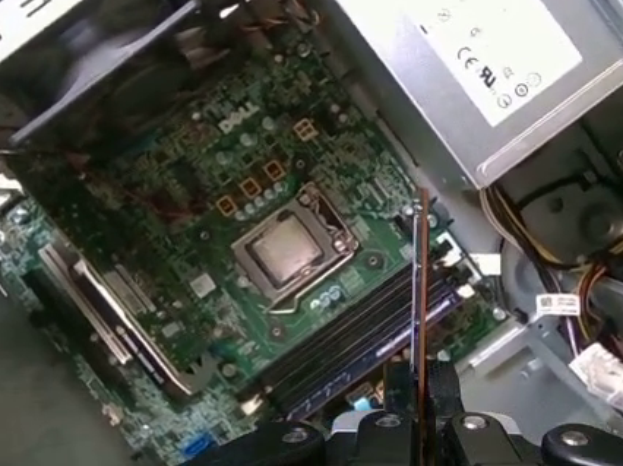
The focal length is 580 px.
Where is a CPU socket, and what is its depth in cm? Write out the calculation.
Position in the image: (304, 240)
Opposite edges: (253, 281), (338, 214)
Span in the image = sqrt((338 - 253)^2 + (281 - 214)^2) = 108 px
Real span: about 6.7 cm
Distance = focal length * real span / span in the image = 580 * 6.7 / 108 = 36.0 cm
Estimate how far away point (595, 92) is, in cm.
21.6
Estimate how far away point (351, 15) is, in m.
0.215
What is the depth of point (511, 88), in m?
0.215
